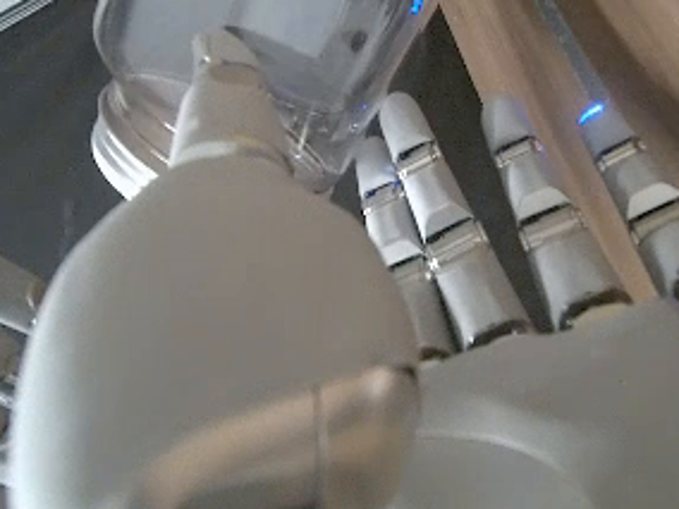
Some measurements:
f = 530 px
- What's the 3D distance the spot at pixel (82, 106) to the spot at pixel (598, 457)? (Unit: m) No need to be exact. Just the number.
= 0.82
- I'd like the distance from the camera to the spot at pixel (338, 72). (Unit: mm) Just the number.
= 143
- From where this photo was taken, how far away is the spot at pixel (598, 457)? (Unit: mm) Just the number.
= 55
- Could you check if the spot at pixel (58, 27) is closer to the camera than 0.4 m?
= Nope.
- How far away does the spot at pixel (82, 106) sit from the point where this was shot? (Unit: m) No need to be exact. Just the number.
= 0.75
